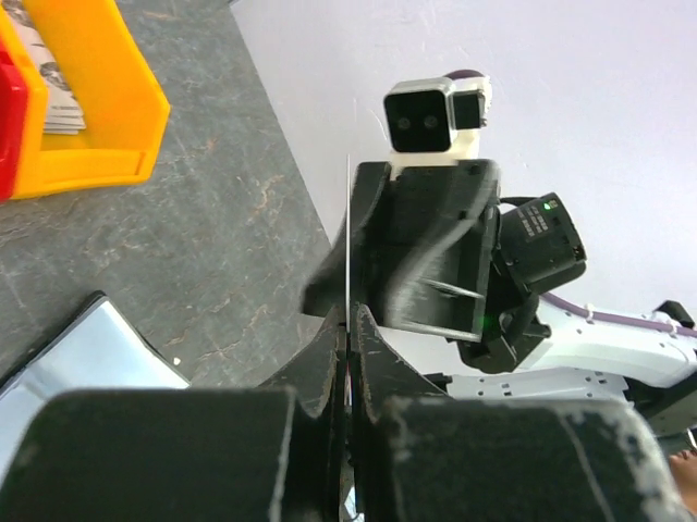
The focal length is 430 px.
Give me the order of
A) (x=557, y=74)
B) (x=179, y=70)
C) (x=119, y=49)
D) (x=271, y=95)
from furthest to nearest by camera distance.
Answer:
1. (x=271, y=95)
2. (x=557, y=74)
3. (x=179, y=70)
4. (x=119, y=49)

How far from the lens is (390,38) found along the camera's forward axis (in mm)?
745

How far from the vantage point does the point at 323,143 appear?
31.39 inches

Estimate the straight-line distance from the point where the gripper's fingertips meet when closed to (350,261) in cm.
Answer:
5.3

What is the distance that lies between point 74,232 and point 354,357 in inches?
11.60

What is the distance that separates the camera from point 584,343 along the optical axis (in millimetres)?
374

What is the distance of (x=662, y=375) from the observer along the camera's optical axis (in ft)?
1.35

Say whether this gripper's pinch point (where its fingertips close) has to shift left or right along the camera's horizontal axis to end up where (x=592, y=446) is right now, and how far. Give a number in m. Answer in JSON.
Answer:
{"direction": "right", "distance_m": 0.020}

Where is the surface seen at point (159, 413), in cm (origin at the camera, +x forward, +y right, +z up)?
(3.3, -1.5, -1.2)

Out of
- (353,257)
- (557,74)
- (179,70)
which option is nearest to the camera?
(353,257)

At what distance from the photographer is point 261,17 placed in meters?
0.80

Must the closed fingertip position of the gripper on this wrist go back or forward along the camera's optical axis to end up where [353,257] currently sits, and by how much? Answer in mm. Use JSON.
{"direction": "forward", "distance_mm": 54}

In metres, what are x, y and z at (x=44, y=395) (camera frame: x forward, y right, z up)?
(0.237, -0.174, -0.075)

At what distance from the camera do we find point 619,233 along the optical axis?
2.356ft

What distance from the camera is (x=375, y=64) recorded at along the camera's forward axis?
758 mm

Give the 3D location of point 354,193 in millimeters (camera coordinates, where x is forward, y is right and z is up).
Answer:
(249, 0, 40)

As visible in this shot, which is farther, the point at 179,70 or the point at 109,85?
the point at 179,70

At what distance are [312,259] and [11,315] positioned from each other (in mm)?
459

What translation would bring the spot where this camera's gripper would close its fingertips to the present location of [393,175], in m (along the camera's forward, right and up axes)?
(0.110, 0.025, 0.072)

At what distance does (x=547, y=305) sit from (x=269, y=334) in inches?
11.64

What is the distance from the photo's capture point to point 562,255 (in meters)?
0.29

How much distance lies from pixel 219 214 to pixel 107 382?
254mm

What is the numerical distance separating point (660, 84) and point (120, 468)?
33.66 inches

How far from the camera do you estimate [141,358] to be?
0.984 ft

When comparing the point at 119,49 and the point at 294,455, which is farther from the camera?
the point at 119,49

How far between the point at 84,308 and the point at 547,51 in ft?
2.43

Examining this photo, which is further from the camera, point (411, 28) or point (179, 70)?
point (411, 28)
